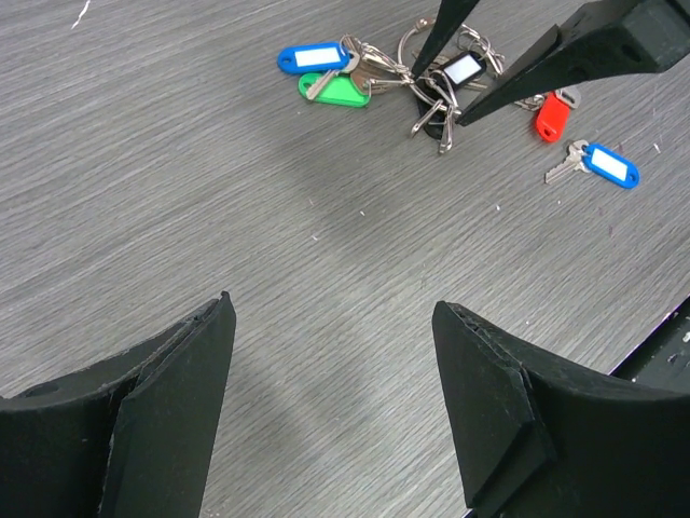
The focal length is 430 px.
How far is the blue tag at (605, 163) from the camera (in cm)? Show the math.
True span ~ 4.8 cm
Edges: (584, 151), (638, 181)
Span in pixels = sqrt((638 - 584)**2 + (181 - 151)**2) = 62 px
Depth = focal length * true span / span in pixels = 430 * 4.8 / 62 = 33.3 cm
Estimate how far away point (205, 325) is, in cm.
11.7
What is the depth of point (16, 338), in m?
0.206
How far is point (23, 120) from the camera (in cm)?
23.5
